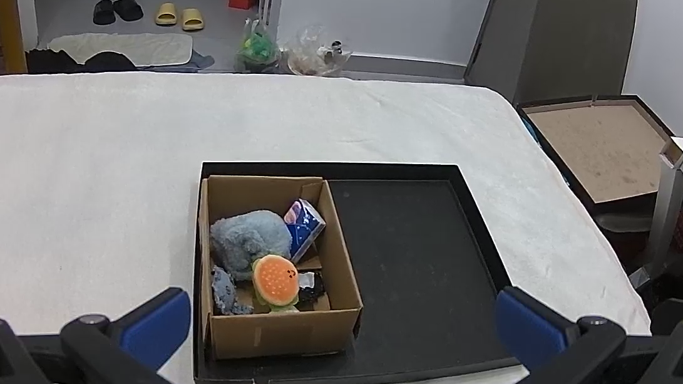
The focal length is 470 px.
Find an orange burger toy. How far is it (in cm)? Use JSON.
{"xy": [276, 281], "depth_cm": 48.1}
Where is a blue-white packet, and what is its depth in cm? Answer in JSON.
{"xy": [304, 223], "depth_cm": 55.5}
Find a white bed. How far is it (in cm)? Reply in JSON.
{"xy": [7, 189], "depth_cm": 58.5}
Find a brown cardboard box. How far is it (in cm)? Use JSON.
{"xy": [282, 330], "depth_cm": 43.8}
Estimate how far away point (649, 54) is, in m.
1.091
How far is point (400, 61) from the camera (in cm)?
201.0
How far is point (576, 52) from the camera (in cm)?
108.3
